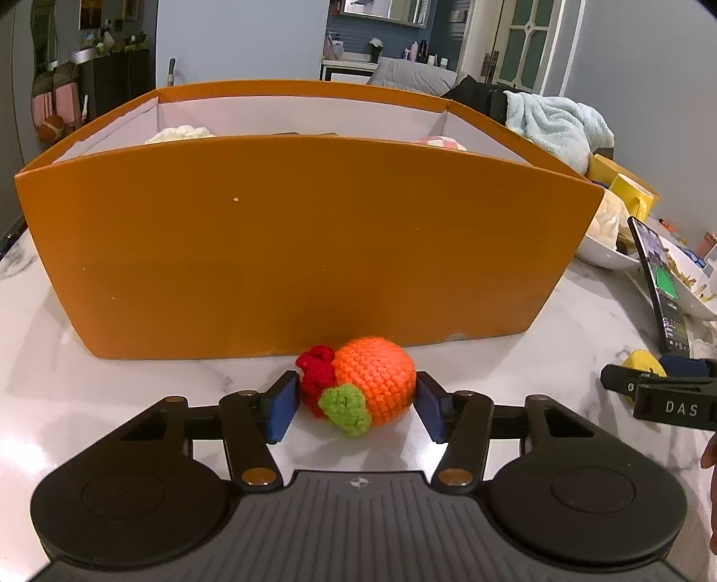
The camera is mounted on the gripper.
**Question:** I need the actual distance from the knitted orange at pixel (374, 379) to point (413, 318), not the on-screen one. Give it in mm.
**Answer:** about 59 mm

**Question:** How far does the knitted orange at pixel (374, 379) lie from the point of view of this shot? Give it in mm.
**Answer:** about 128 mm

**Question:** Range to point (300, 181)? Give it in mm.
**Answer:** about 112 mm

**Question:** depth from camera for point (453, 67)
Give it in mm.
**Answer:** about 1613 mm

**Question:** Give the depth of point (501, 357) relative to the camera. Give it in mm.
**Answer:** about 202 mm

